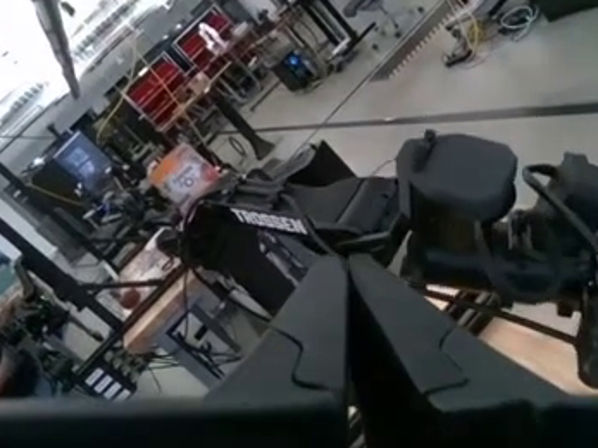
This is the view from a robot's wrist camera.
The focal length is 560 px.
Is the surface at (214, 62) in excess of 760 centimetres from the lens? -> No.
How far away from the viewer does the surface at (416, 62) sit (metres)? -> Approx. 4.871 metres.
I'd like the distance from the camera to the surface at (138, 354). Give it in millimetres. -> Approx. 2047 millimetres.
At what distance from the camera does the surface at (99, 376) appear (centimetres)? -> Approx. 210.9 centimetres.
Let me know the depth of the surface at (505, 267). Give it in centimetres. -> Approx. 41.6 centimetres.
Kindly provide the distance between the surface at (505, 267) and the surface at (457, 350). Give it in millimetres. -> Approx. 371 millimetres.
